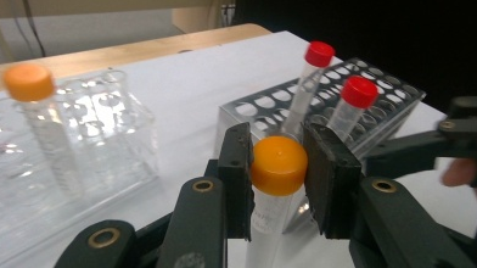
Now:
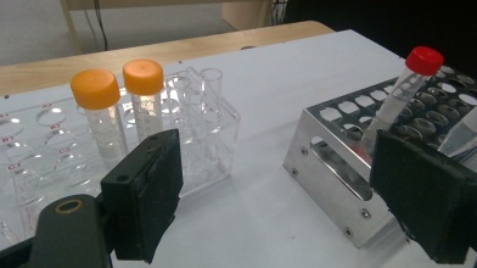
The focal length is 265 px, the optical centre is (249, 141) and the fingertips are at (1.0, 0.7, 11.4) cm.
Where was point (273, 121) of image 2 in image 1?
[204, 121]
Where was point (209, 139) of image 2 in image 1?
[130, 142]
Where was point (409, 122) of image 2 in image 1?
[320, 111]
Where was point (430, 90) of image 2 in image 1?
[343, 82]
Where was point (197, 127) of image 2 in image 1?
[113, 130]
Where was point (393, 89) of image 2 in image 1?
[302, 82]
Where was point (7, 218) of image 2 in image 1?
out of view
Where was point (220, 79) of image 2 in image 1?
[126, 81]
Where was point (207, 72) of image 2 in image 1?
[113, 74]
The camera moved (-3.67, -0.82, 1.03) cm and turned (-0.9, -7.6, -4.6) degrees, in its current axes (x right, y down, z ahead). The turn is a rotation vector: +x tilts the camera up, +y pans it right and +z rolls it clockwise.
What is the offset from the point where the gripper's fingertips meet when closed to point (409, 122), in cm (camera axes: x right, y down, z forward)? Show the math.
Same point in image 1: (320, 111)
Lens distortion: small
With the camera's turn undone = (320, 111) rotated by (0.9, 7.6, 4.6) degrees = (362, 113)
Parallax in x = 362 - 409 = -47 px
Pixels from centre = 362 - 249 = 113 px
Depth = (focal length * move right - pixels from centre * move ahead) / parallax = (265 * (-3.67) - 113 * 1.03) / (-47) = (-972.55 - 116.39) / (-47) = -1088.94 / (-47) = 23.2 cm
Right of the camera = (x - centre x) * depth / focal length = (409 - 249) * 23.2 / 265 = 14.0 cm
Down from the camera = (y - centre y) * depth / focal length = (122 - 141) * 23.2 / 265 = -1.7 cm
From the fingertips = (right, down, depth) - fingertips = (14.0, -1.7, 23.2) - (1.0, 0.7, 11.4) = (13.0, -2.4, 11.8) cm
Between the fingers? no
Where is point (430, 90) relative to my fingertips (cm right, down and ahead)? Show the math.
Same point in image 1: (343, 82)
Lens distortion: small
With the camera's turn undone = (343, 82) rotated by (0.9, 7.6, 4.6) degrees = (390, 84)
Parallax in x = 390 - 430 = -40 px
Pixels from centre = 390 - 249 = 141 px
Depth = (focal length * move right - pixels from centre * move ahead) / parallax = (265 * (-3.67) - 141 * 1.03) / (-40) = (-972.55 - 145.23) / (-40) = -1117.78 / (-40) = 27.9 cm
Right of the camera: about 19.2 cm
Down from the camera: about -5.4 cm
From the fingertips = (right, down, depth) - fingertips = (19.2, -5.4, 27.9) - (1.0, 0.7, 11.4) = (18.2, -6.1, 16.5) cm
Between the fingers? no
